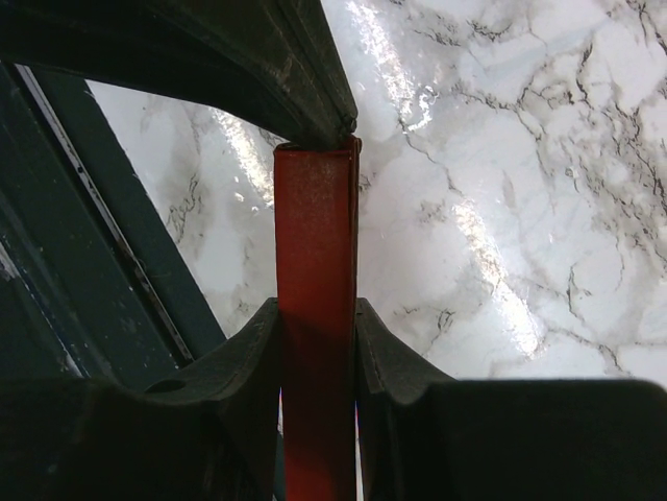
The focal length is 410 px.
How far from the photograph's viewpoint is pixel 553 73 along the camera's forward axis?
20.3 cm

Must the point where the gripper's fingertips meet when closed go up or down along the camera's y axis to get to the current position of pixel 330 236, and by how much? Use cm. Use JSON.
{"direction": "up", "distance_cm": 2.4}

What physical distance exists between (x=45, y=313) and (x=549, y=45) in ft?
1.072

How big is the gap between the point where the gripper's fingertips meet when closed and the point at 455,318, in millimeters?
112

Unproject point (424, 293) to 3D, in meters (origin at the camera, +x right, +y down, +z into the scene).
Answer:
(0.050, 0.023, 0.231)

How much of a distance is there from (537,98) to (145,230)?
0.229 metres

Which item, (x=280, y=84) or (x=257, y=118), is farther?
(x=257, y=118)

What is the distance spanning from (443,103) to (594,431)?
0.205 metres

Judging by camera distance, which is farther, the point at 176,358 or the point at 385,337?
the point at 176,358

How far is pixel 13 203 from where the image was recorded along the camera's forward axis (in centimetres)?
24.5

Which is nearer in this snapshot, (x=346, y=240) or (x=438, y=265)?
(x=346, y=240)

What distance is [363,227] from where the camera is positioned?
22.8 cm

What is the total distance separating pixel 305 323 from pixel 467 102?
0.495ft

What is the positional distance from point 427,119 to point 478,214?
57 mm

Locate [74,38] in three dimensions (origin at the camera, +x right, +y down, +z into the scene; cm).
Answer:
(-4.8, -4.0, 7.5)

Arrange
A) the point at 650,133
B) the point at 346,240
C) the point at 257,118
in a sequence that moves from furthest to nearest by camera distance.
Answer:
the point at 650,133 → the point at 346,240 → the point at 257,118

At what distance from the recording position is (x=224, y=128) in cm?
22.5

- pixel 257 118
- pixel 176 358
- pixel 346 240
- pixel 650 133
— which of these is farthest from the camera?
pixel 176 358

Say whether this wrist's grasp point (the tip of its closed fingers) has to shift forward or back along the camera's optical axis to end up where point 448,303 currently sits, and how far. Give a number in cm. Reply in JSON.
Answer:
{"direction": "forward", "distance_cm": 8.1}

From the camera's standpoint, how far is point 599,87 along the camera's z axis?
0.664 ft

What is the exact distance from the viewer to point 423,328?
23.5 cm

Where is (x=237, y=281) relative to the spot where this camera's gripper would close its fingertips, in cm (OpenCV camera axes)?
(-5.2, -0.3, 9.2)

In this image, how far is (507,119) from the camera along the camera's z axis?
0.210 meters

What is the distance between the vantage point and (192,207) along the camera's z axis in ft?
0.772

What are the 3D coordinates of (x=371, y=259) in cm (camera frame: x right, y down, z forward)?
(2.0, 0.4, 23.0)

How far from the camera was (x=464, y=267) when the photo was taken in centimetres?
22.6

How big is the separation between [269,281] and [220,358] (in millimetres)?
150
